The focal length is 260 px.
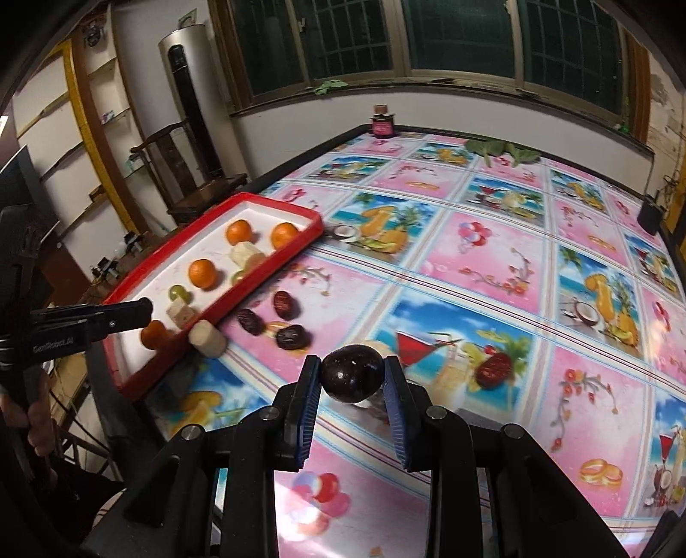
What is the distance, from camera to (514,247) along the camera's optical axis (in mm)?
253

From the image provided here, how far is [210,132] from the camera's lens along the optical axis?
1448 mm

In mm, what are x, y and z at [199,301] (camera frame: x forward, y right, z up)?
(267, -172, -6)

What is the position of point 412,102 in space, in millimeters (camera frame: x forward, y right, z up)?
(1063, 321, 986)

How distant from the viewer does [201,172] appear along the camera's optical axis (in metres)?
1.514

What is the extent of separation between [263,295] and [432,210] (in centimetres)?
23.2

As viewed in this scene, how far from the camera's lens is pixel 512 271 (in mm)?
231

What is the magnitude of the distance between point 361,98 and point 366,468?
1585 millimetres

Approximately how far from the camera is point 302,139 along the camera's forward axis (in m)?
1.551

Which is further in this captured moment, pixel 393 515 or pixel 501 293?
pixel 501 293

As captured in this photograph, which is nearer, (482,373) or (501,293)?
(482,373)

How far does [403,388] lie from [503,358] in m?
0.114

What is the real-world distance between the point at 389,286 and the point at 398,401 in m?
0.167

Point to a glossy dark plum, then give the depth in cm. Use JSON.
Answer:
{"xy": [352, 373], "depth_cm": 10.8}

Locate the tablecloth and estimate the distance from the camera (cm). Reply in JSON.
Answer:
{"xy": [493, 257], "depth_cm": 24.7}

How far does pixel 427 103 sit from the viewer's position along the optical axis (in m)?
1.026

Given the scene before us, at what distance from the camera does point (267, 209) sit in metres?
0.365

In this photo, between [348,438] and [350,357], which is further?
[348,438]

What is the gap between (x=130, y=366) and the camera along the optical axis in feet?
0.709
